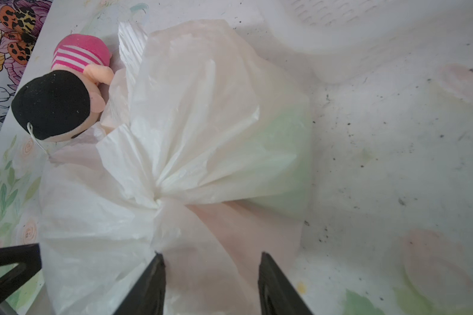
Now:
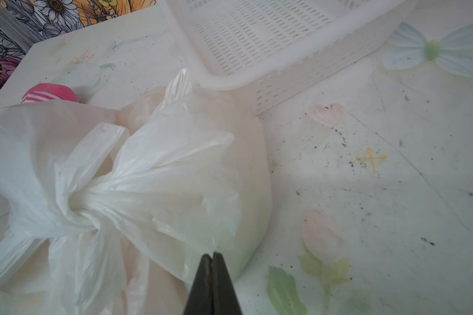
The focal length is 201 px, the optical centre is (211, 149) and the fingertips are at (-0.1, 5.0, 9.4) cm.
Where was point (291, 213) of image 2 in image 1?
[387, 229]
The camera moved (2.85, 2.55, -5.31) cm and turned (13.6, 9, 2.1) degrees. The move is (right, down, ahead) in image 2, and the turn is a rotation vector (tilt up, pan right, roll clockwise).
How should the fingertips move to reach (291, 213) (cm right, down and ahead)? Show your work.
Match in image 1: (387, 229)
Lens distortion: small
Without the rotation = (387, 229) rotated by (-13.6, -9, -2.1) degrees = (358, 270)
Disparity in x = 358 - 291 = 67 px
Pixels from centre = 358 - 211 = 147 px
Depth = (focal length * move right - pixels from centre * move ahead) / disparity = (201 * 2.85 - 147 * (-5.31)) / 67 = (572.85 - (-780.57)) / 67 = 1353.42 / 67 = 20.2 cm
Right of the camera ~ 8.0 cm
Down from the camera ~ 5.9 cm
From the fingertips = (right, down, depth) - fingertips = (8.0, 5.9, 20.2) - (-0.1, 5.0, 9.4) = (8.1, 0.9, 10.8) cm
If I closed now, would that point be between the fingertips? no
